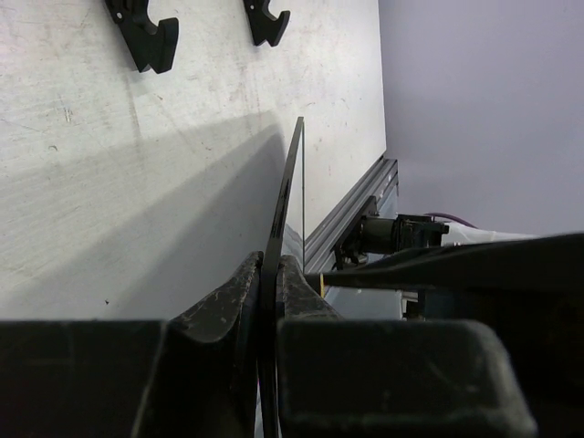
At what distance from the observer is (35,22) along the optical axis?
0.17 m

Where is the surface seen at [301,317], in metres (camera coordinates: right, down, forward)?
(0.004, 0.022, 0.082)

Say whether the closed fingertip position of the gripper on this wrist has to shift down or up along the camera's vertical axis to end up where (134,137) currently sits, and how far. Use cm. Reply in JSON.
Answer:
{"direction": "up", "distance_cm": 7.1}

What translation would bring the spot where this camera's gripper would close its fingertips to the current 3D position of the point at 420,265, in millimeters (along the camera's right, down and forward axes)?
(65, 3, 9)

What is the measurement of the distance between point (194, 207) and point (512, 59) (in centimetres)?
67.3

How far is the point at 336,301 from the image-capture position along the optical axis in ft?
1.85

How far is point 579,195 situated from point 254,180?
707 millimetres

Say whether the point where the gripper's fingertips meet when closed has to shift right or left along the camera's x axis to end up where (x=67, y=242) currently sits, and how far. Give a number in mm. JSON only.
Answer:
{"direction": "left", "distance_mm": 114}

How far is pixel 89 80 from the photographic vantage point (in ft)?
0.65

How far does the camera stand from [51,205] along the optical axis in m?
0.19

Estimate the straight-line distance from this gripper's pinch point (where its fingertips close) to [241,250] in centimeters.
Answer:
19.0

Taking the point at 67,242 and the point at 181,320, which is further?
the point at 67,242

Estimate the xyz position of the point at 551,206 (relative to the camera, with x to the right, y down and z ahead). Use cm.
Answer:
(55.0, -3.3, 73.1)

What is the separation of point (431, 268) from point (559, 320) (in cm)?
4.9

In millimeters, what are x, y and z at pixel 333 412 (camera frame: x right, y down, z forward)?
(4, 15, 29)

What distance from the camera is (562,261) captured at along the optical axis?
125mm

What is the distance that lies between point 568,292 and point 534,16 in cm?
69.6

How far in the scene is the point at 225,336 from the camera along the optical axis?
0.216 feet

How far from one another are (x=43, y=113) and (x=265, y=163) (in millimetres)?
211

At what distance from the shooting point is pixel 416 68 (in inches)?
28.35

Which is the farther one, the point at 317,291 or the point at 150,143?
the point at 150,143

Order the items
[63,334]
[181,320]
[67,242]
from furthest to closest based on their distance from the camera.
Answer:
1. [67,242]
2. [181,320]
3. [63,334]

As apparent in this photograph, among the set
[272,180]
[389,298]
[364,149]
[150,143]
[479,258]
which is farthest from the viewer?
[389,298]

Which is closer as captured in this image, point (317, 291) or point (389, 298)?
point (317, 291)

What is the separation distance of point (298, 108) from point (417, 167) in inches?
19.46

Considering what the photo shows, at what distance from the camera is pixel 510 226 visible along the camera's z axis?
0.79 m

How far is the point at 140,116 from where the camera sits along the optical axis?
229 millimetres
